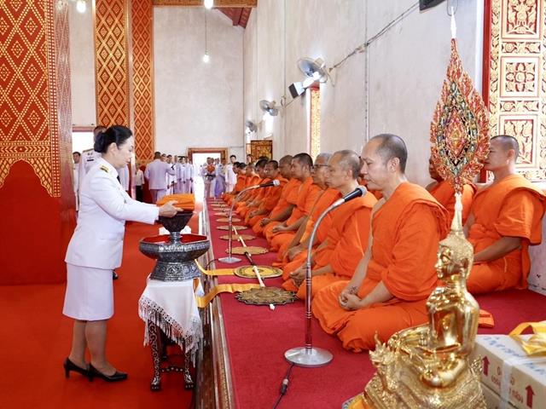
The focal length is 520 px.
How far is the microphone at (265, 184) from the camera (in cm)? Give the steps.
Edge pixels: (246, 187), (280, 184)
Real span parallel to the image plane ~ 27.0 cm
Apparent span = sqrt((280 - 246)**2 + (187 - 184)**2) = 34 px
Depth = focal length * real span / apparent span = 520 * 27.0 / 34 = 412.9 cm
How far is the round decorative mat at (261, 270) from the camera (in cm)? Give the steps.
Edge pixels: (234, 271), (282, 272)
Real span parallel to the image plane ~ 39.4 cm
Apparent span = sqrt((282 - 234)**2 + (272 - 271)**2) = 48 px
Depth = focal length * real span / apparent span = 520 * 39.4 / 48 = 426.8 cm
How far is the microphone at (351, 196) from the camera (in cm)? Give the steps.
Edge pixels: (333, 207), (365, 187)
Real span parallel to the image plane ~ 15.8 cm
Apparent span = sqrt((365 - 333)**2 + (207 - 187)**2) = 38 px
Depth = focal length * real span / apparent span = 520 * 15.8 / 38 = 216.2 cm
